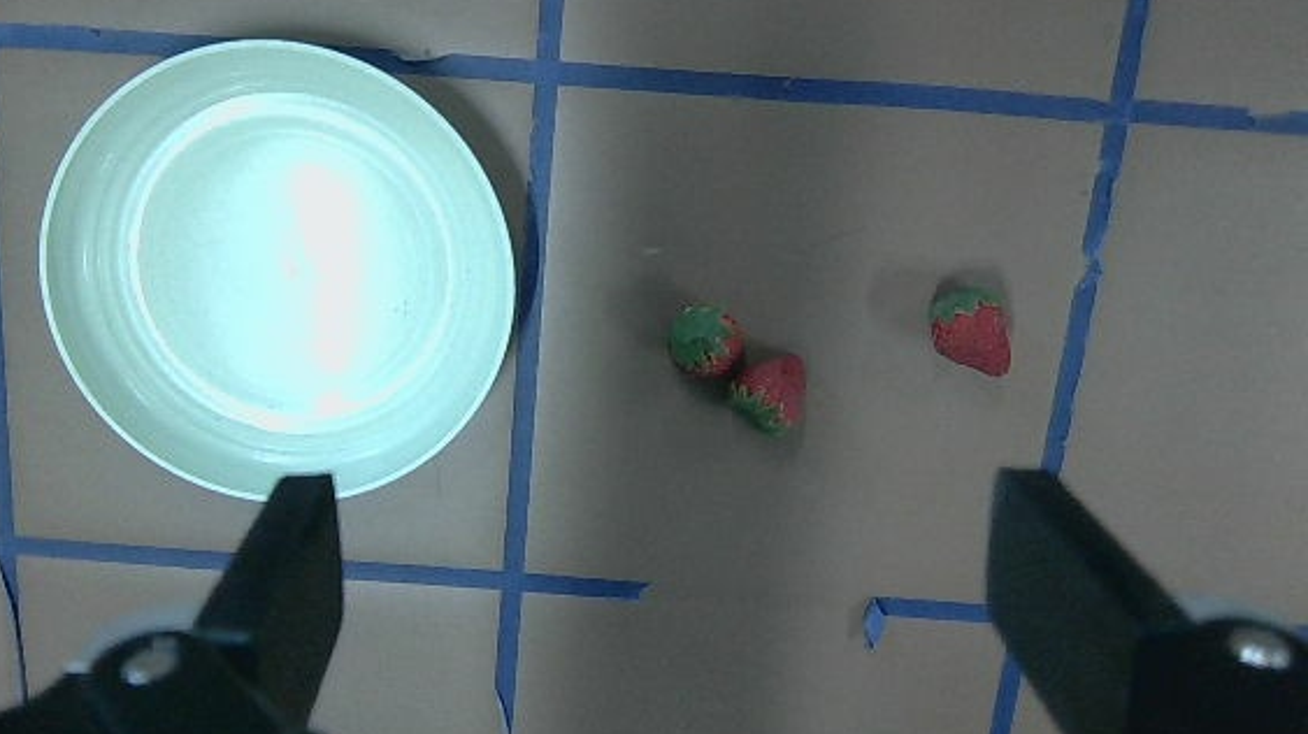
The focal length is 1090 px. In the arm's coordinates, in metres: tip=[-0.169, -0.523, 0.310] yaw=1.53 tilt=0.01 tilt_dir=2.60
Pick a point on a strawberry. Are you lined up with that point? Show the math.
Strawberry: at (969, 326)
Spot straight below the gripper: (625, 186)
Error right in the picture ≈ 0.139 m
Error up in the picture ≈ -0.055 m
Picture right, in the arm's axes = (cos(yaw), sin(yaw)) = (cos(1.53), sin(1.53)) = (0.041, 0.999)
Picture up, in the arm's axes = (-sin(yaw), cos(yaw)) = (-0.999, 0.041)
Move = error right * picture right + error up * picture up = 0.139 * (0.041, 0.999) + (-0.055) * (-0.999, 0.041) = (0.061, 0.137) m
Goal = tip + move = (-0.169, -0.523) + (0.061, 0.137) = (-0.108, -0.386) m
Length of the move = sqrt(0.061^2 + 0.137^2) = 0.150 m
Lined up (within 0.02 m)? 0.150 >= 0.02, so no
